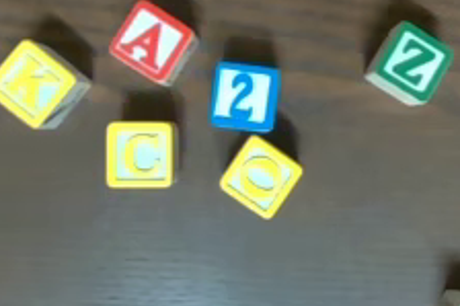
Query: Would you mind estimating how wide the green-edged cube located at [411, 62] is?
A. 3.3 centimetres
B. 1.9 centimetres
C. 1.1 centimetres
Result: A. 3.3 centimetres
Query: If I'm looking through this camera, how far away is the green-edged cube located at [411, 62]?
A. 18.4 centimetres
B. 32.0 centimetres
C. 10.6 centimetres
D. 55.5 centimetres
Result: B. 32.0 centimetres
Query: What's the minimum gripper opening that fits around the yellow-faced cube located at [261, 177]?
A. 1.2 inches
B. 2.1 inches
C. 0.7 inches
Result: A. 1.2 inches
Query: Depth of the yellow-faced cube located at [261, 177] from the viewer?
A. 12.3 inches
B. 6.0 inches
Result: A. 12.3 inches
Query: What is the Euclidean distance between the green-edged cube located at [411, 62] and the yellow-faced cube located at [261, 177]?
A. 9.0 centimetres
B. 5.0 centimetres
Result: A. 9.0 centimetres
